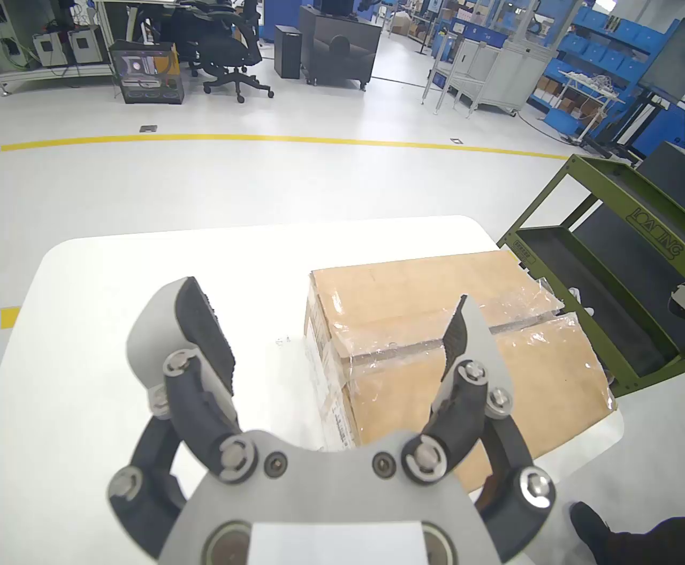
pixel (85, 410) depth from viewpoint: 12.3 inches.
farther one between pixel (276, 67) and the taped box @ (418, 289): Pixel (276, 67).
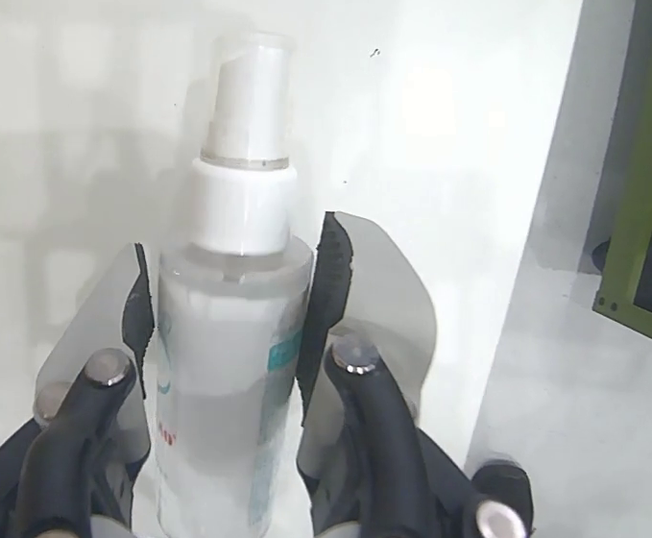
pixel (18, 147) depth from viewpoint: 7.6 inches.
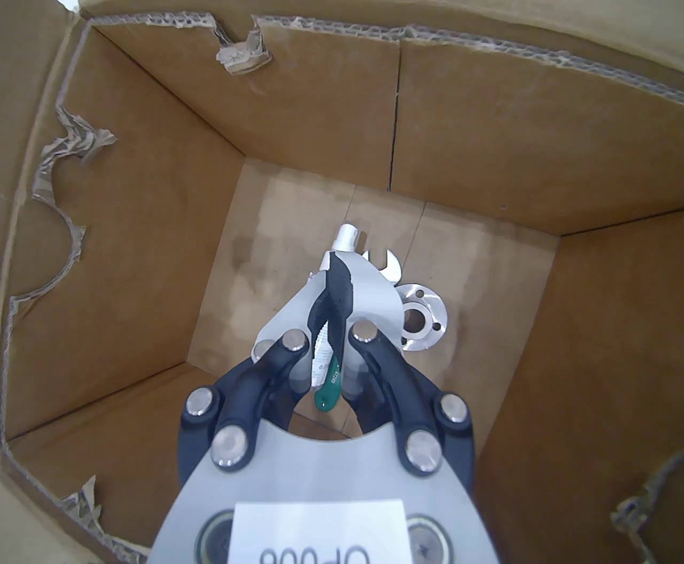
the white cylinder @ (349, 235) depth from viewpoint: 8.1 inches.
